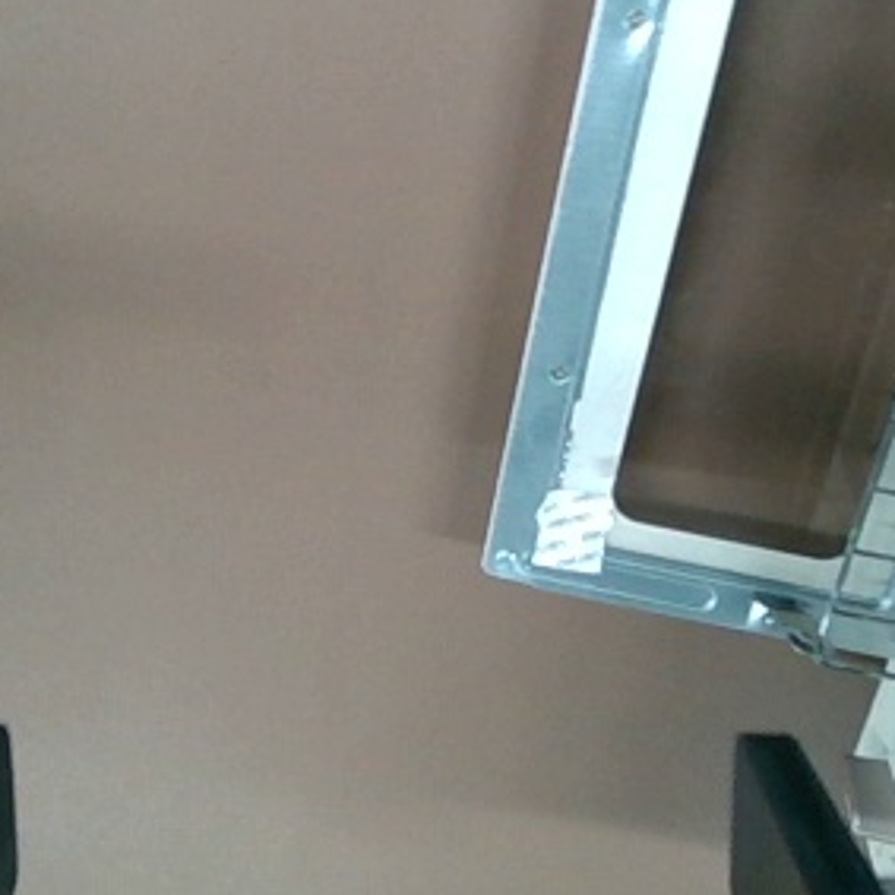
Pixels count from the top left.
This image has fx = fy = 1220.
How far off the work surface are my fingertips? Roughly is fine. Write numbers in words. two hundred ninety-four millimetres
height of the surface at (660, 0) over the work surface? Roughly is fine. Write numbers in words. thirty-six millimetres
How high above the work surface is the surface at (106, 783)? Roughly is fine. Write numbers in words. zero millimetres
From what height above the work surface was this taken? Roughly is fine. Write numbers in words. four hundred eighteen millimetres
